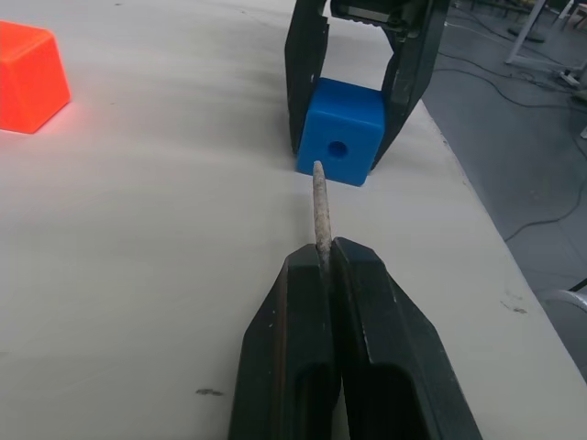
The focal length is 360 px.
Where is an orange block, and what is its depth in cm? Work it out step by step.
Pixel: (33, 82)
Edge pixels: (35, 27), (35, 130)
Size in the image = 130 − 27 = 103 px
True size ≈ 3.8 cm
Distance = focal length × true size / size in the image = 360 × 3.8 / 103 = 13.3 cm
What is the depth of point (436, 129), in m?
0.19
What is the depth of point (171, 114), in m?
0.16
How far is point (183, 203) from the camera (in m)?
0.12
